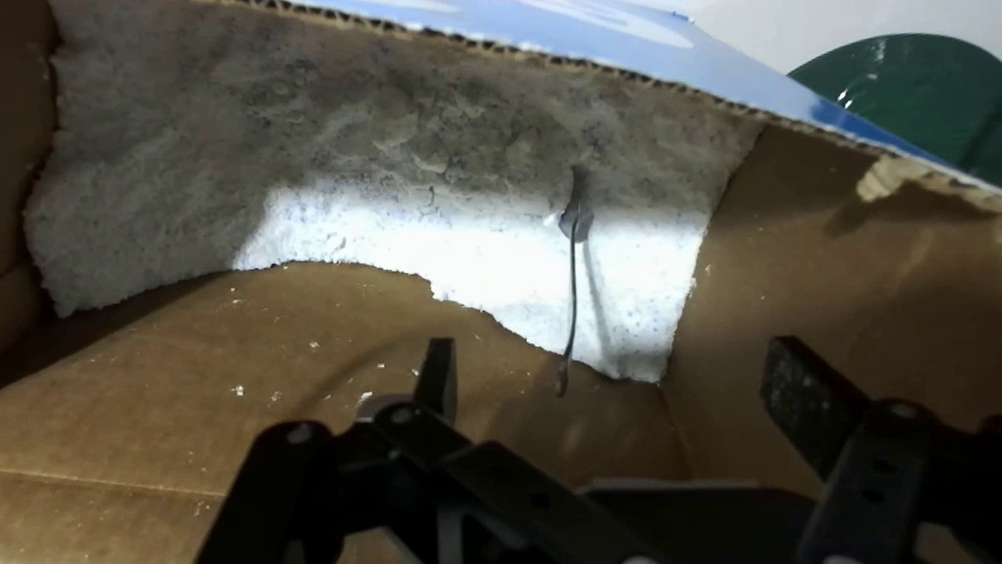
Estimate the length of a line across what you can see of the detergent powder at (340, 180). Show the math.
Real span: about 28.6 cm
Edge pixels: (55, 148), (709, 223)
Apparent span = sqrt((709 - 55)^2 + (223 - 148)^2) = 658 px
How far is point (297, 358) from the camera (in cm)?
26.2
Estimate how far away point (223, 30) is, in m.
0.257
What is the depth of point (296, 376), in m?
0.253
